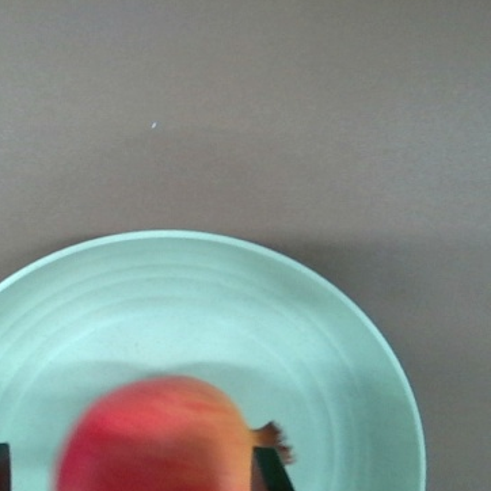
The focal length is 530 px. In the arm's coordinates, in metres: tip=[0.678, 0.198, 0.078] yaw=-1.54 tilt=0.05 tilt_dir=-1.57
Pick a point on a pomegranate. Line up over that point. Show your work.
Pomegranate: pixel (155, 463)
Going straight down, the gripper lands at: (134, 465)
Offset right in the picture ≈ 0.006 m
Offset up in the picture ≈ 0.003 m
Picture right, in the arm's axes = (cos(yaw), sin(yaw)) = (cos(-1.54), sin(-1.54)) = (0.031, -1.000)
Picture up, in the arm's axes = (-sin(yaw), cos(yaw)) = (1.000, 0.031)
Move = offset right × picture right + offset up × picture up = 0.006 × (0.031, -1.000) + 0.003 × (1.000, 0.031) = (0.003, -0.006) m
New position = tip + move = (0.678, 0.198) + (0.003, -0.006) = (0.681, 0.192) m
Length of the move = √(0.003² + (-0.006)²) = 0.007 m
Lined up before the move (within 0.02 m)? 0.007 < 0.02, so yes
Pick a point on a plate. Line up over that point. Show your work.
Plate: pixel (109, 312)
Going straight down, the gripper lands at: (134, 465)
Offset right in the picture ≈ -0.011 m
Offset up in the picture ≈ 0.035 m
Picture right, in the arm's axes = (cos(yaw), sin(yaw)) = (cos(-1.54), sin(-1.54)) = (0.031, -1.000)
Picture up, in the arm's axes = (-sin(yaw), cos(yaw)) = (1.000, 0.031)
Move = offset right × picture right + offset up × picture up = -0.011 × (0.031, -1.000) + 0.035 × (1.000, 0.031) = (0.035, 0.012) m
New position = tip + move = (0.678, 0.198) + (0.035, 0.012) = (0.713, 0.210) m
Length of the move = √(0.035² + 0.012²) = 0.037 m
Lined up before the move (within 0.02 m)? 0.037 ≥ 0.02, so no
